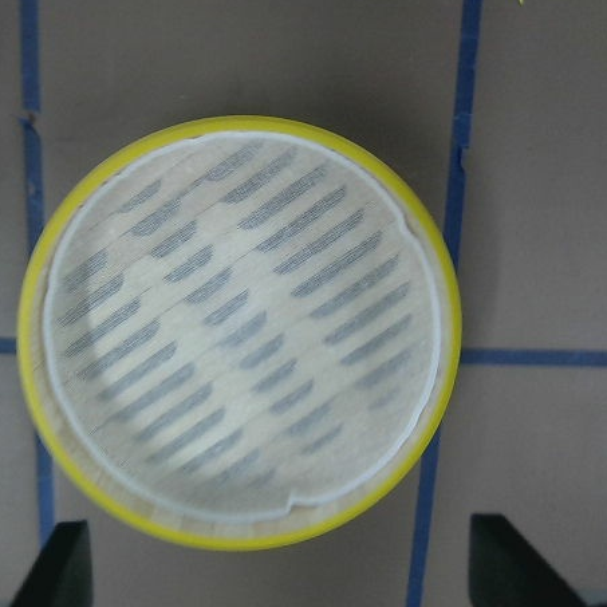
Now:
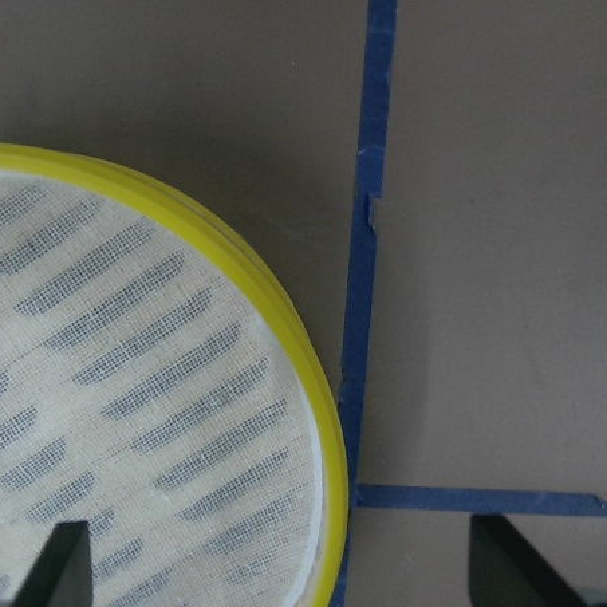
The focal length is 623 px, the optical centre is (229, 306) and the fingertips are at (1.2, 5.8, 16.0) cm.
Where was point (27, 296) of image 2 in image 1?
[247, 216]
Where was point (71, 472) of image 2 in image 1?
[270, 334]
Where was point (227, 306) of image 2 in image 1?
[375, 219]
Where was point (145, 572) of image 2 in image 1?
[316, 402]
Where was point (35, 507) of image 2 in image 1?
[246, 358]
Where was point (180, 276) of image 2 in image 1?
[345, 200]
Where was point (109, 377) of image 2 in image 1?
[298, 268]
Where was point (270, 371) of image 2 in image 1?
[402, 261]
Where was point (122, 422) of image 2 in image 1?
[305, 299]
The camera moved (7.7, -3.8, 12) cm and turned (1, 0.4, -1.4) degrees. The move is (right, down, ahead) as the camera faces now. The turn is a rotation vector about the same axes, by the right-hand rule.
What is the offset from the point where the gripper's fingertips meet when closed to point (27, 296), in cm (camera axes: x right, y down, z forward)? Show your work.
In image 1: (247, 216)
Lens distortion: small
Without the rotation = (247, 216) rotated by (-1, -0.4, 1.4) degrees = (245, 228)
Disparity in x = 245 − 27 = 218 px
Pixels from centre = 245 − 229 = 16 px
Depth = (focal length × move right − pixels from centre × move ahead) ÷ disparity = (623 × 7.7 − 16 × 12) ÷ 218 = (4797.1 − 192) ÷ 218 = 4605.1 ÷ 218 = 21.1 cm
Right of the camera = (x − centre x) × depth ÷ focal length = (27 − 229) × 21.1 ÷ 623 = -6.8 cm
Down from the camera = (y − centre y) × depth ÷ focal length = (296 − 306) × 21.1 ÷ 623 = -0.3 cm
Offset = (right, down, depth) − fingertips = (-6.8, -0.3, 21.1) − (1.2, 5.8, 16.0) = (-8.0, -6.1, 5.1) cm
Between the fingers? no
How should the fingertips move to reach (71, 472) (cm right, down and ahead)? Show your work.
In image 1: (270, 334)
Lens distortion: small
Without the rotation = (270, 334) rotated by (-1, -0.4, 1.4) degrees = (265, 346)
Disparity in x = 265 − 71 = 194 px
Pixels from centre = 265 − 229 = 36 px
Depth = (focal length × move right − pixels from centre × move ahead) ÷ disparity = (623 × 7.7 − 36 × 12) ÷ 194 = (4797.1 − 432) ÷ 194 = 4365.1 ÷ 194 = 22.5 cm
Right of the camera = (x − centre x) × depth ÷ focal length = (71 − 229) × 22.5 ÷ 623 = -5.7 cm
Down from the camera = (y − centre y) × depth ÷ focal length = (472 − 306) × 22.5 ÷ 623 = 6.0 cm
Offset = (right, down, depth) − fingertips = (-5.7, 6.0, 22.5) − (1.2, 5.8, 16.0) = (-6.9, 0.2, 6.5) cm
Between the fingers? no
